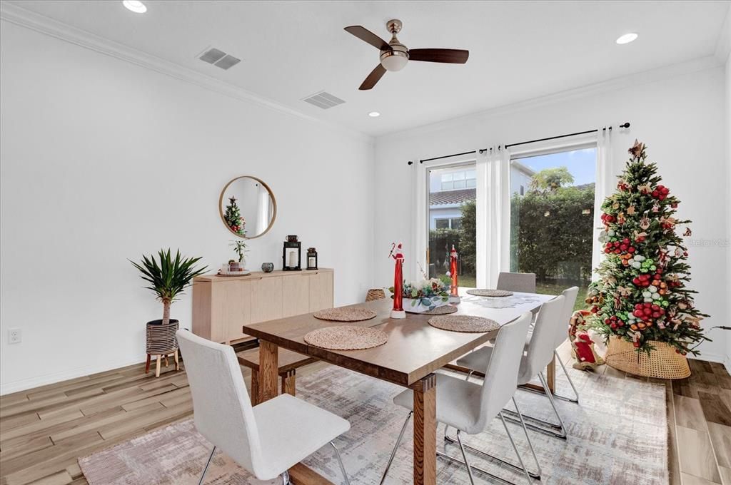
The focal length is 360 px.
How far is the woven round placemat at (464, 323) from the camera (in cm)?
183.6
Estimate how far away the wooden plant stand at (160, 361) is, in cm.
308.2
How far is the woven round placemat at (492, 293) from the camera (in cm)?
291.0
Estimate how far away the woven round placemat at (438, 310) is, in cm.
219.9
